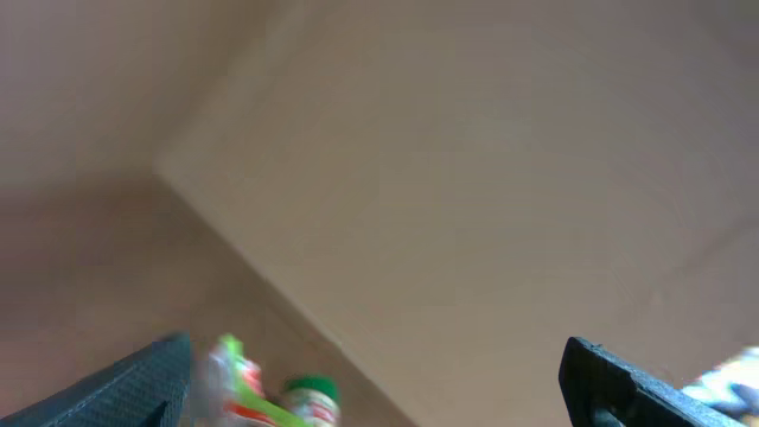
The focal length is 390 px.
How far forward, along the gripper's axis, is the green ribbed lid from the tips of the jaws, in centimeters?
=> 25.3 cm more.
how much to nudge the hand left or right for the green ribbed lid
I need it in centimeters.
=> My estimate is 7.1 cm to the left.
